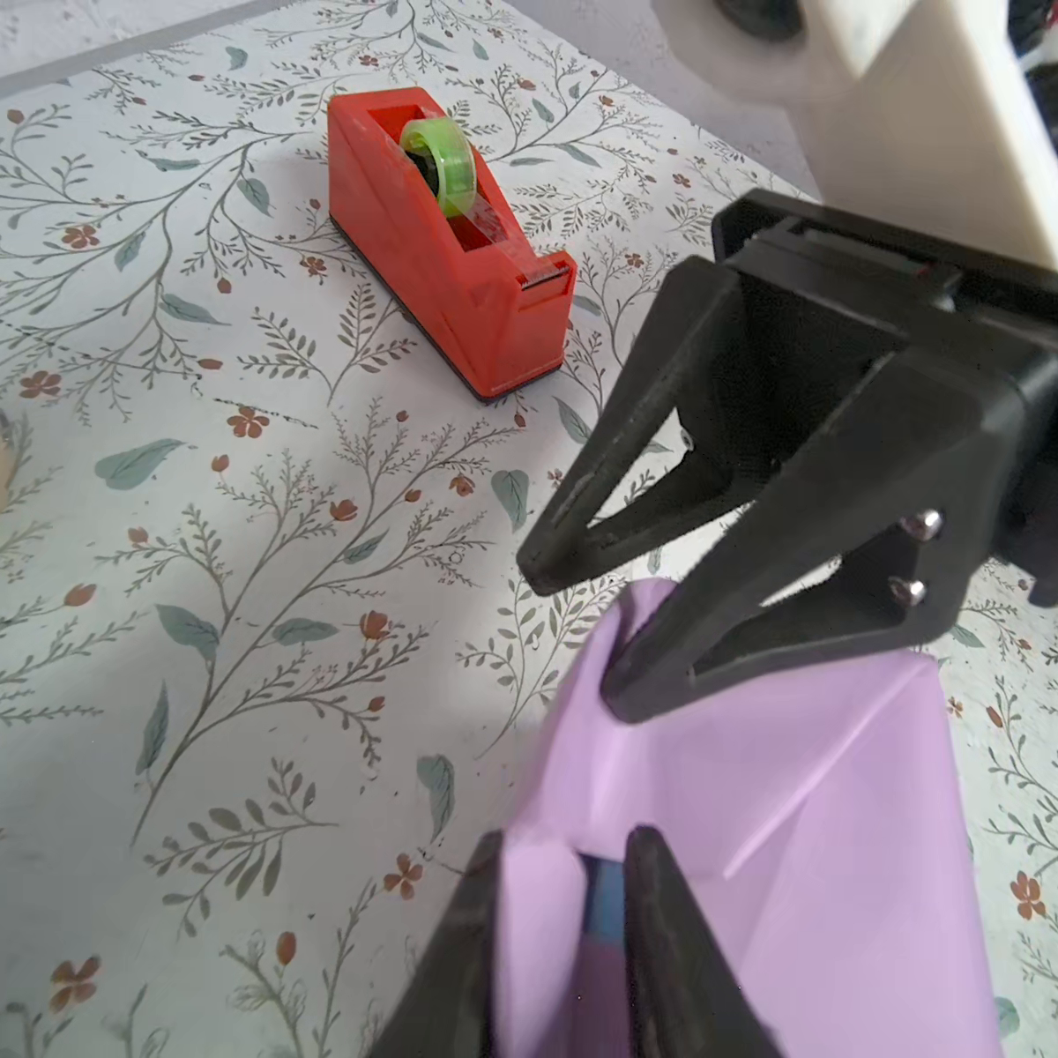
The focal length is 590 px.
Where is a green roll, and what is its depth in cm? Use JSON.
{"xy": [435, 152], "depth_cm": 28.9}
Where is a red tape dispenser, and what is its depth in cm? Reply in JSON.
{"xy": [449, 249], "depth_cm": 28.8}
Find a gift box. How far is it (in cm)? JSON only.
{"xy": [607, 901], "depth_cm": 8.7}
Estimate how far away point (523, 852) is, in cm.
8.1
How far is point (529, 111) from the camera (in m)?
0.48
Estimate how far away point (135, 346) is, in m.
0.28
